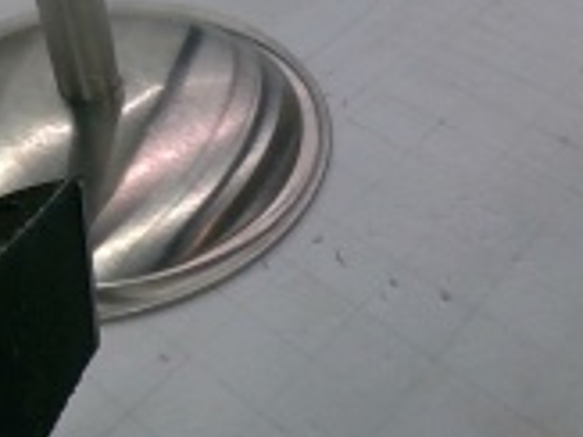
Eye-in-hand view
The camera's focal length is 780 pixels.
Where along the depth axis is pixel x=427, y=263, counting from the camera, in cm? 21.8 centimetres
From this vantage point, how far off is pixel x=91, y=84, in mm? 231 millimetres
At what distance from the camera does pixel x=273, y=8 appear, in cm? 30.3 centimetres
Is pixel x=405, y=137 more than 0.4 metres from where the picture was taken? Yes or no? no
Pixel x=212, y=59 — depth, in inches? 10.7 inches
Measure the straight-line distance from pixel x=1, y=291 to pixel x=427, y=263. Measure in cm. 15.3 centimetres
